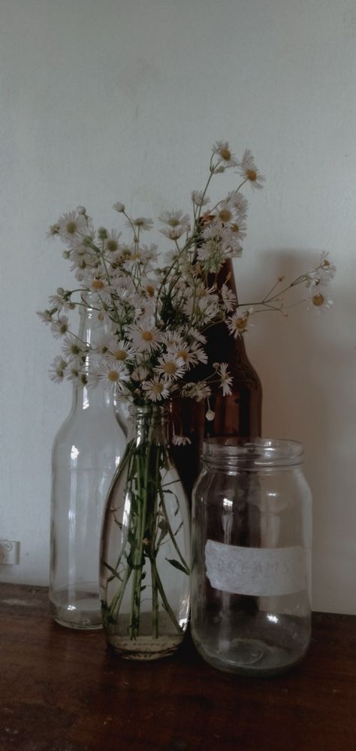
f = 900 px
Tell me which of the mason jar near (x=251, y=556) and the brown glass bottle near (x=224, y=407) sits nearer to the lens. Answer: the mason jar
How much is the distance from the clear glass bottle near (x=81, y=494) to the mason jar near (x=251, y=556)? Answer: about 158 millimetres
I'm curious how wide the daisy bouquet is. Answer: about 185 millimetres
Length of the daisy bouquet? Answer: about 321 millimetres
Before I go further, how long is the mason jar near (x=251, y=556)? Answer: about 150 millimetres
Does the width of the brown glass bottle near (x=224, y=407) exceed 100 millimetres? Answer: no
